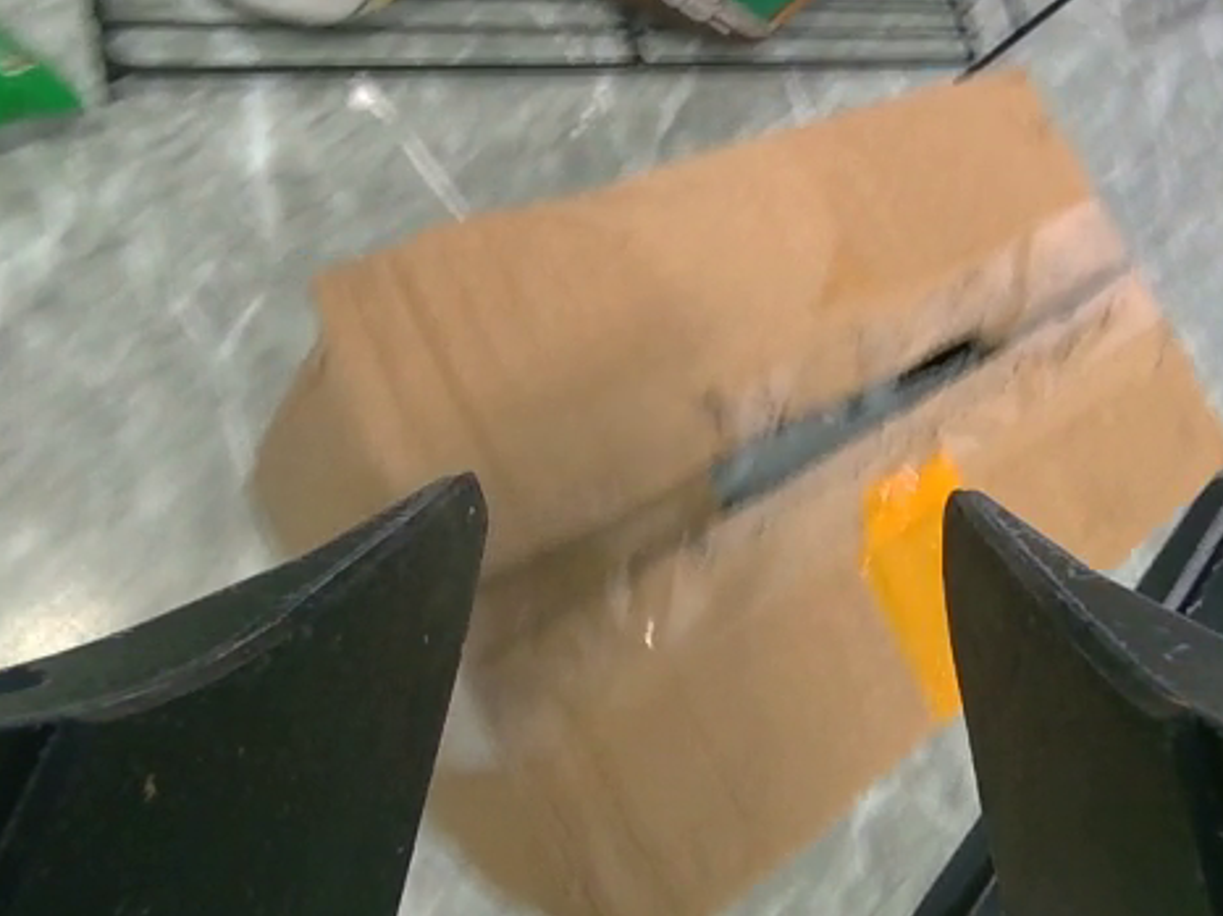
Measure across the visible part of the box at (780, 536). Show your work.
Real size ≈ 15.7 cm
Opposite edges: (588, 192), (902, 753)
Size in pixels = √((902 - 588)² + (753 - 192)²) = 643 px
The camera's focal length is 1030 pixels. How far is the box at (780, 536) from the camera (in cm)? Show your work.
Distance = focal length · real size / size in pixels = 1030 · 15.7 / 643 = 25.1 cm
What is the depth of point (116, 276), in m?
0.35
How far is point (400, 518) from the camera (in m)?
0.12
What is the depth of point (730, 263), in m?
0.26
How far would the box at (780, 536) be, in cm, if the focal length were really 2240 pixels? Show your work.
Distance = focal length · real size / size in pixels = 2240 · 15.7 / 643 = 54.7 cm
